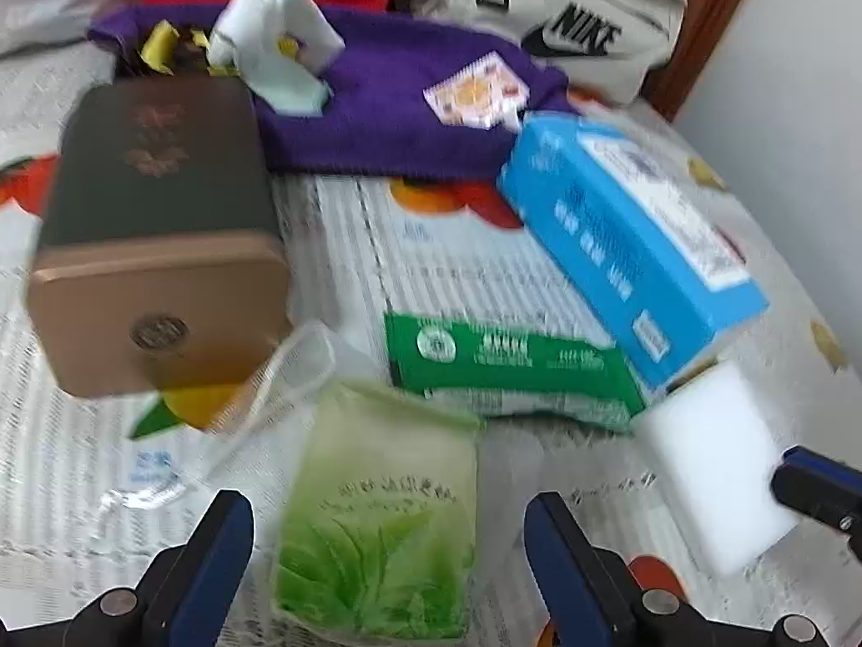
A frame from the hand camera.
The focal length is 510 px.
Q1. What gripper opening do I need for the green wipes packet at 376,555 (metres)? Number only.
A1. 0.053

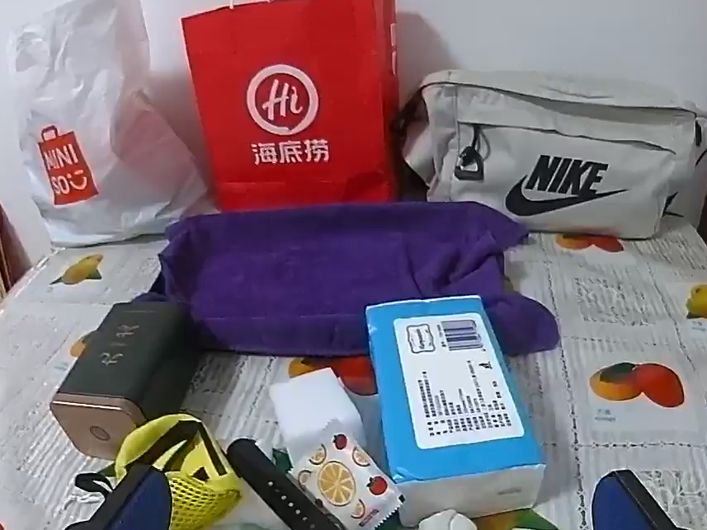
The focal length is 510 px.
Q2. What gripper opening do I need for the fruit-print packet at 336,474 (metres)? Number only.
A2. 0.059

